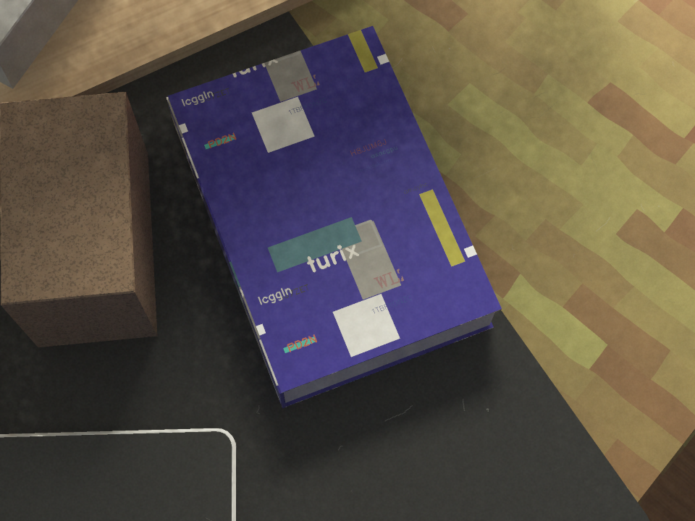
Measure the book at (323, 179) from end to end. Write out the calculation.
True span: about 18.3 cm
Endpoints: (277, 58), (394, 365)
Span in pixels = sqrt((394 - 277)^2 + (365 - 58)^2) = 329 px
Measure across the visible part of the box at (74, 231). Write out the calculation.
True span: about 13.2 cm
Endpoints: (67, 97), (80, 343)
Span in pixels = sqrt((80 - 67)^2 + (343 - 97)^2) = 246 px
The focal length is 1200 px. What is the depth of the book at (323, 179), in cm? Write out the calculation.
Depth = focal length * true span / span in pixels = 1200 * 18.3 / 329 = 66.7 cm
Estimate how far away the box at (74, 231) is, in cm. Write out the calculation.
Depth = focal length * true span / span in pixels = 1200 * 13.2 / 246 = 64.4 cm
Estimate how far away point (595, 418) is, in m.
0.647
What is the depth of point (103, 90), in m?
0.703
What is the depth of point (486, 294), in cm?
63.1
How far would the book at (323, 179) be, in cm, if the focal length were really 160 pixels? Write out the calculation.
Depth = focal length * true span / span in pixels = 160 * 18.3 / 329 = 8.9 cm
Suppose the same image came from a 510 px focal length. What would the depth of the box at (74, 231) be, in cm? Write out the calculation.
Depth = focal length * true span / span in pixels = 510 * 13.2 / 246 = 27.4 cm
